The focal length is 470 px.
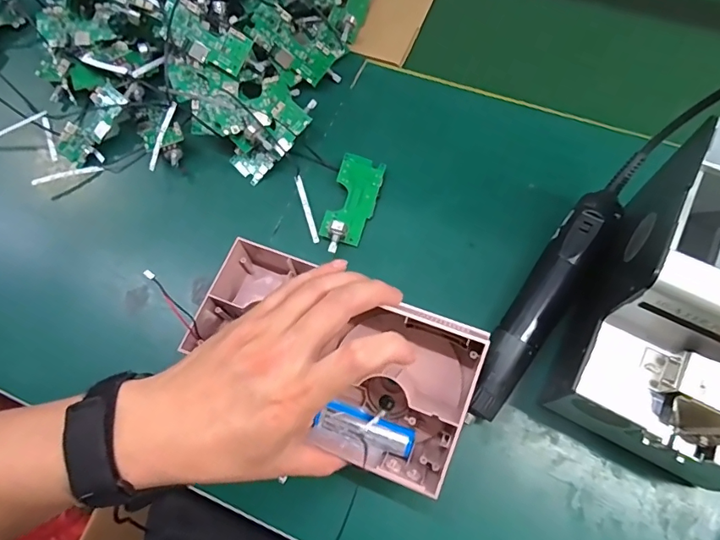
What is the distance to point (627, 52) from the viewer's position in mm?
469

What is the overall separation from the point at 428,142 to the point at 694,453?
334mm

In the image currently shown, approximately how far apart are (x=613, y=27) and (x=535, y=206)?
0.225 m

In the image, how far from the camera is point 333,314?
0.881 ft

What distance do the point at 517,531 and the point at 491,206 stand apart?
0.264m

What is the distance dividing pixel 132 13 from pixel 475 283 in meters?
0.409

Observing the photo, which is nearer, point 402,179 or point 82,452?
point 82,452

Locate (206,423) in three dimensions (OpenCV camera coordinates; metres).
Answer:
(-0.079, 0.079, 0.244)

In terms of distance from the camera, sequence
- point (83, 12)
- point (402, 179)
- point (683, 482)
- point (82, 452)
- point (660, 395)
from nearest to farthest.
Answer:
1. point (82, 452)
2. point (660, 395)
3. point (683, 482)
4. point (402, 179)
5. point (83, 12)

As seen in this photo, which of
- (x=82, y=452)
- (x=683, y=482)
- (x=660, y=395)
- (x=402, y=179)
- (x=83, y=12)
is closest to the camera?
(x=82, y=452)

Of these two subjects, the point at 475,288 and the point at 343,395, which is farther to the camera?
the point at 475,288

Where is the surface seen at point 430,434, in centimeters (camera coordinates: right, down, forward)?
(4.8, 11.2, 32.2)

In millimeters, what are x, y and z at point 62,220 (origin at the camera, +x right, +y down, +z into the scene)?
(-297, -49, 476)

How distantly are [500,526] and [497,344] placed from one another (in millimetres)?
132

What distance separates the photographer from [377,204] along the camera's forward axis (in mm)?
439

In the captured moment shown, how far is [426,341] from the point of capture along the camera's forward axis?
1.187ft

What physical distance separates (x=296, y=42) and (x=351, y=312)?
1.061 ft

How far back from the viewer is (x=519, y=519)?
0.346 m

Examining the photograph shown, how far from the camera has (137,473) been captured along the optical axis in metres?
0.244

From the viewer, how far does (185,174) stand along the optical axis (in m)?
0.467

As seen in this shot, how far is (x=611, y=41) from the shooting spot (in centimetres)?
47.8

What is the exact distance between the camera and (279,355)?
25.6 centimetres

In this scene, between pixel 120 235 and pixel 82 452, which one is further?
pixel 120 235
